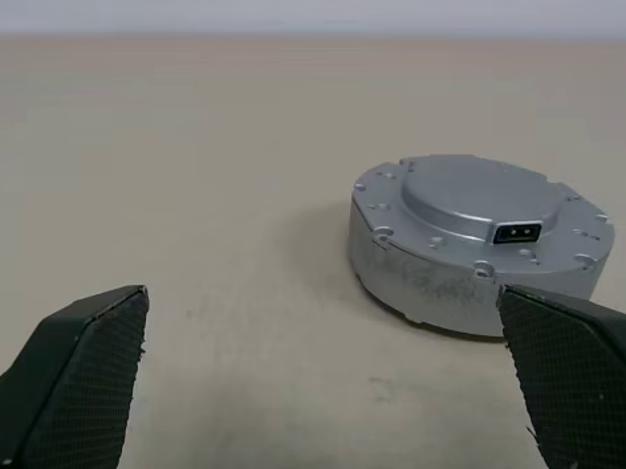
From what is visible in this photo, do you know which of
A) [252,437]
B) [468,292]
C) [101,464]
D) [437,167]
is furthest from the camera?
[437,167]

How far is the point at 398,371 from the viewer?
0.165 meters

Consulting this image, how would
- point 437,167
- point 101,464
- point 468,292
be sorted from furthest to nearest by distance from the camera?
point 437,167 > point 468,292 > point 101,464

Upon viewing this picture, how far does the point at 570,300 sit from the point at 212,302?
13.2 centimetres

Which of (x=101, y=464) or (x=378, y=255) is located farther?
(x=378, y=255)

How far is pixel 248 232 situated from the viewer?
0.236 meters

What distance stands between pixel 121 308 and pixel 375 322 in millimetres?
115

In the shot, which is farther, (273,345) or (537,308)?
(273,345)

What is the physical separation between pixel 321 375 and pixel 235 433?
34 mm

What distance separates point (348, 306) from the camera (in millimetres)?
193

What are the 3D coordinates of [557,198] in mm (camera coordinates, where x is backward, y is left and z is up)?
(-191, -86, 13)

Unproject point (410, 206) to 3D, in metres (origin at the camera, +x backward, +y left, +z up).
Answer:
(-0.192, -0.035, 0.010)

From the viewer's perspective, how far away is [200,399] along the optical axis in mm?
150

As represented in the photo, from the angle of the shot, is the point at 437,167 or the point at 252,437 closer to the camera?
the point at 252,437

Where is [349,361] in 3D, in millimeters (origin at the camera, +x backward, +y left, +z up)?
(-168, -11, -41)

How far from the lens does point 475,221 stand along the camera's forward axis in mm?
176

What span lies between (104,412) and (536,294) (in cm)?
7.4

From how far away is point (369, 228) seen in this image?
7.42 inches

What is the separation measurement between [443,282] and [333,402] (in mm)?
53

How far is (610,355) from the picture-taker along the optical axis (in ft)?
0.233

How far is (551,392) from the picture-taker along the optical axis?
0.279 feet

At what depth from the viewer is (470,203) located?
0.185 metres

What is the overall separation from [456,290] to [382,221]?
0.036m
